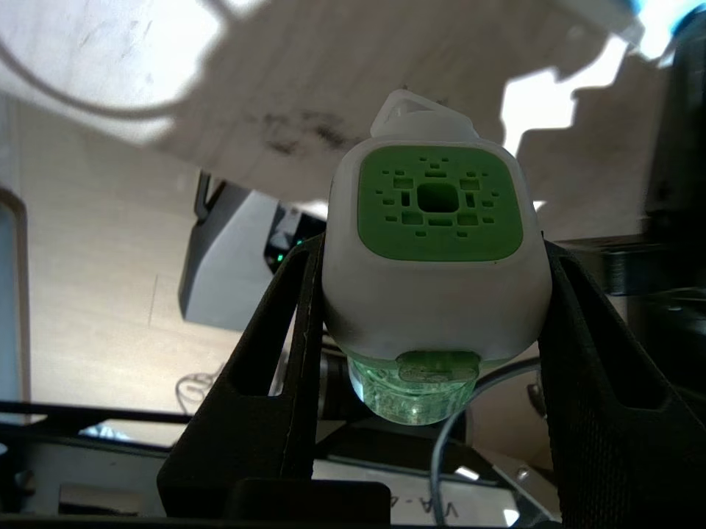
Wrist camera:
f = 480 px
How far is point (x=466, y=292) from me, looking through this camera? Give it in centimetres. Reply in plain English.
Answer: The z-distance from the camera to point (x=466, y=292) is 9.7 centimetres.
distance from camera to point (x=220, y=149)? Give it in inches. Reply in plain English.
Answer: Looking through the camera, point (x=220, y=149) is about 9.4 inches away.
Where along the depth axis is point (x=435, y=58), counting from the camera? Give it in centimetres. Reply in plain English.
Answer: Point (x=435, y=58) sits 21.2 centimetres from the camera.
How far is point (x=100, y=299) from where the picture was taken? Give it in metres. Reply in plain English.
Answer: Looking through the camera, point (x=100, y=299) is about 1.398 metres away.
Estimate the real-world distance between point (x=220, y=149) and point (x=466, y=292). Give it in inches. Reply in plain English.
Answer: The straight-line distance between point (x=220, y=149) and point (x=466, y=292) is 7.0 inches.
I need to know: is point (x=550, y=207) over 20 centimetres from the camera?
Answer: yes
